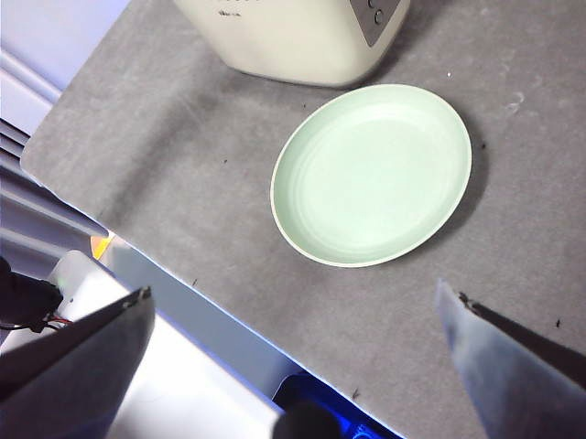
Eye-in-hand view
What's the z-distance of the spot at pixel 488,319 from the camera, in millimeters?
Maybe 108 millimeters.

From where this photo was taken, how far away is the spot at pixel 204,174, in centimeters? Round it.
It's 52 centimeters away.

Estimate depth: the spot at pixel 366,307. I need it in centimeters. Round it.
36 centimeters from the camera.

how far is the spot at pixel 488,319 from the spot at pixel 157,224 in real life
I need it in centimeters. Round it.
My estimate is 47 centimeters.

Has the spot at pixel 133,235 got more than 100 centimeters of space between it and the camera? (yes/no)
no

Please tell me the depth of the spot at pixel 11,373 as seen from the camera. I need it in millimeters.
Maybe 77 millimeters.

